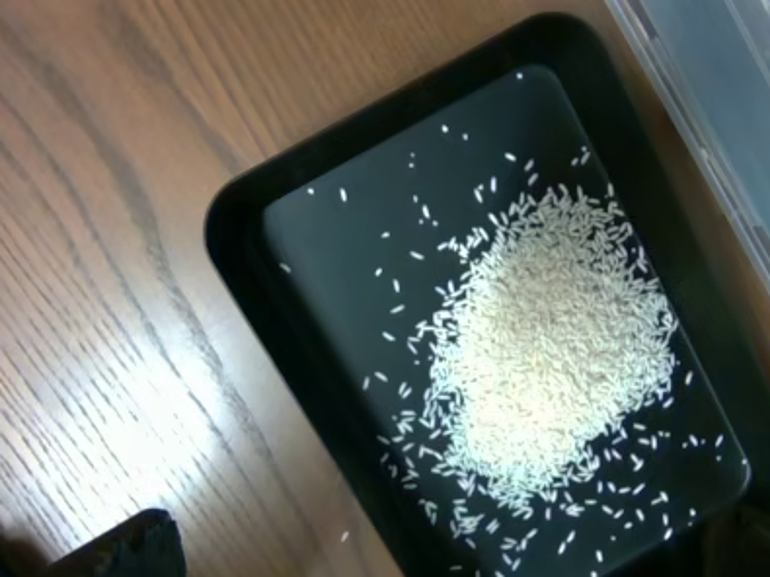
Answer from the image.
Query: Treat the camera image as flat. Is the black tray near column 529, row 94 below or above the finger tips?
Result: The black tray near column 529, row 94 appears above the finger tips in the camera image.
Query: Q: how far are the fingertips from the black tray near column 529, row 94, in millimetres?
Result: Looks like 250 mm.
